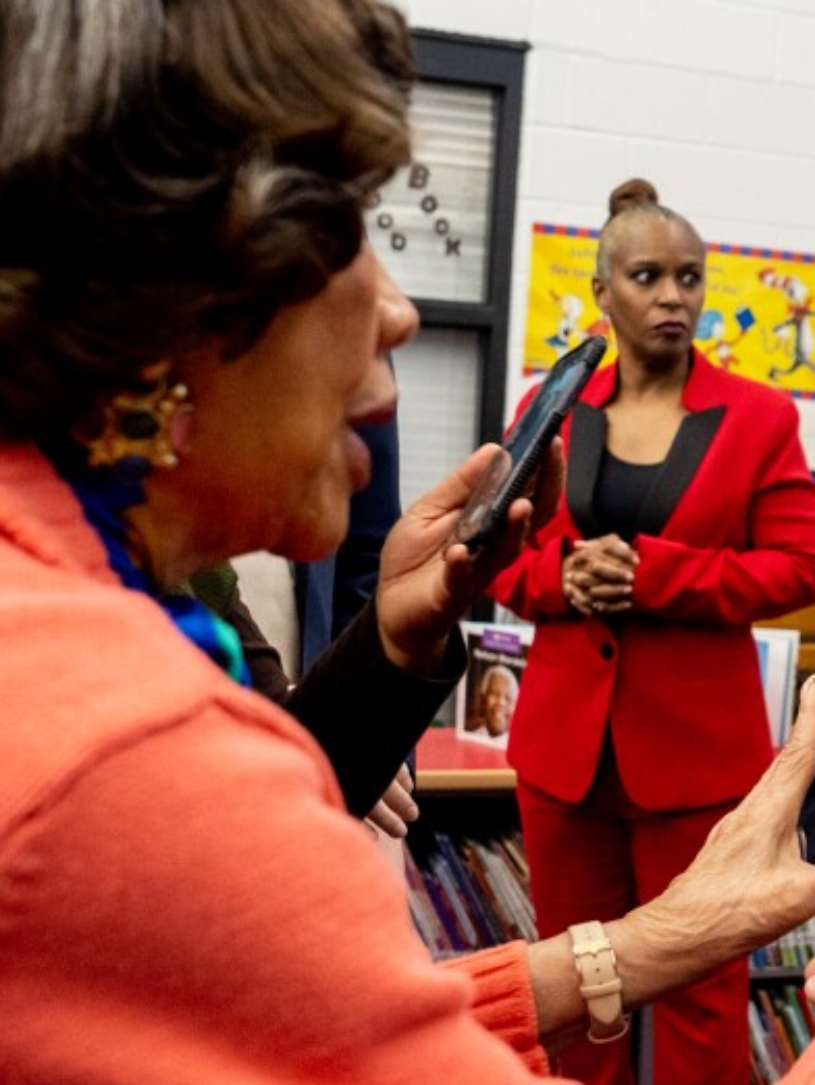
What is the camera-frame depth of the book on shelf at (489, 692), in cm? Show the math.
Edges: (498, 623), (487, 744)
True size across the view ≈ 27.2 cm
Size in pixels = √((498 - 487)² + (744 - 623)²) = 121 px
Focal length ≈ 1630 px
Depth = focal length · true size / size in pixels = 1630 · 27.2 / 121 = 366.4 cm
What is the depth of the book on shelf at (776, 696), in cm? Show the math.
Edges: (777, 628), (777, 749)
True size across the view ≈ 26.7 cm
Size in pixels = 749 - 628 = 121 px
Depth = focal length · true size / size in pixels = 1630 · 26.7 / 121 = 359.7 cm
